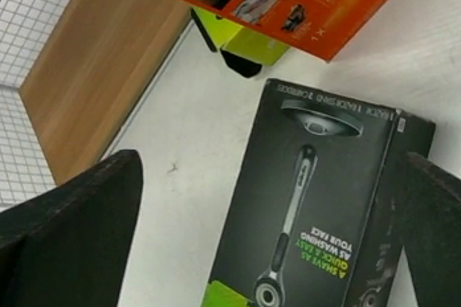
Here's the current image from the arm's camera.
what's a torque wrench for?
it tightens a bolt or nut to a set amount of twisting force.
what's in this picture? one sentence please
a black box with a razor pictured on it lies on a pale surface between two dark gripper fingers, with orange and green packaging near the top.
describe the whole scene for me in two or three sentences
a black razor box with white and green lettering lies on a whitish surface, with dark gripper fingers reaching in from both sides. part of an orange package and something lime green and black show at the top. on the left there's a brown wood-look panel and a white area with a grid pattern.
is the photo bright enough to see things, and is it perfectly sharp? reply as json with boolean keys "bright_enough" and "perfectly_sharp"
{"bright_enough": true, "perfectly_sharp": false}
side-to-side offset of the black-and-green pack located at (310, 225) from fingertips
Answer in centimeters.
Right by 2.7cm.
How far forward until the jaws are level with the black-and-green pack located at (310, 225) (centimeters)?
4.8cm.
